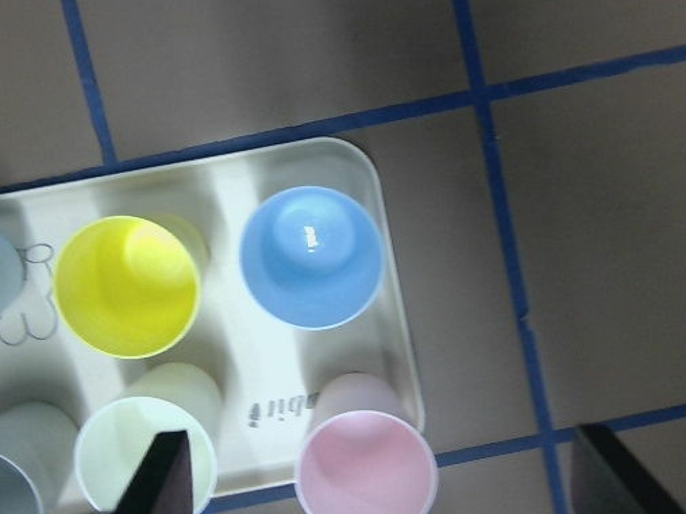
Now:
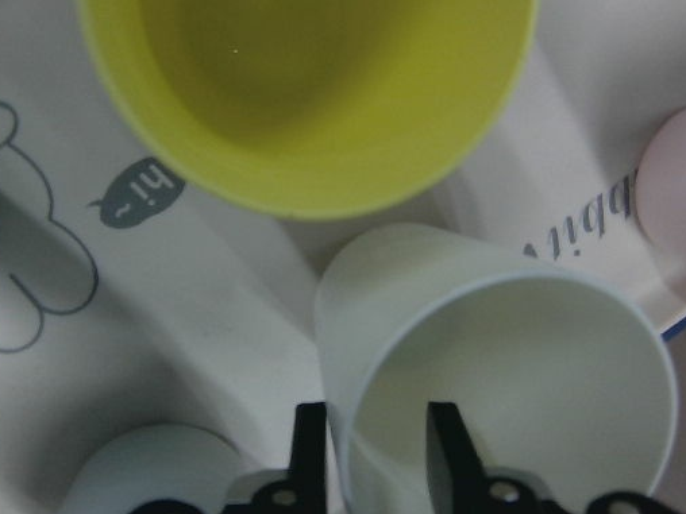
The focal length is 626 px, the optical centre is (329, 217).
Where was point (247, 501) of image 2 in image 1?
on the gripper
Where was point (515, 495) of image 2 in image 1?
on the gripper
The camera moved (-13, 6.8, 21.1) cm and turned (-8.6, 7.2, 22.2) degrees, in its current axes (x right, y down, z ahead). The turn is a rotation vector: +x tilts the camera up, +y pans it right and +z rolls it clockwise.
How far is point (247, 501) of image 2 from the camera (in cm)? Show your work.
Match in image 1: it moves with the camera, so can't triangulate
Depth by eye ≈ 11.4 cm
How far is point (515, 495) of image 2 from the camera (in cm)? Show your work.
Match in image 1: it moves with the camera, so can't triangulate
Depth by eye ≈ 11.1 cm
